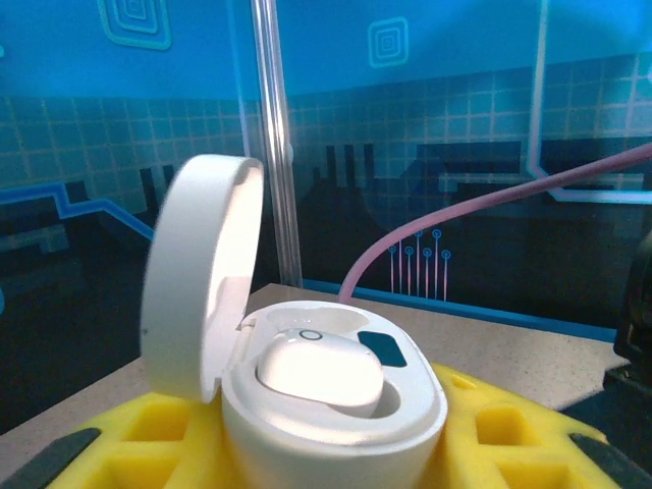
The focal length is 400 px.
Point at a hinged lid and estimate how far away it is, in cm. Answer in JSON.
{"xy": [200, 286], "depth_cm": 5.2}
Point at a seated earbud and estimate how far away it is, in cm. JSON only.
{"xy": [321, 373], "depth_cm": 6.3}
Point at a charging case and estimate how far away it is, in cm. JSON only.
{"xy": [336, 439], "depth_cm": 5.4}
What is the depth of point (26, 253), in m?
0.500
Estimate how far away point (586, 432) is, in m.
0.062
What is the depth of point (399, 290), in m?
0.822
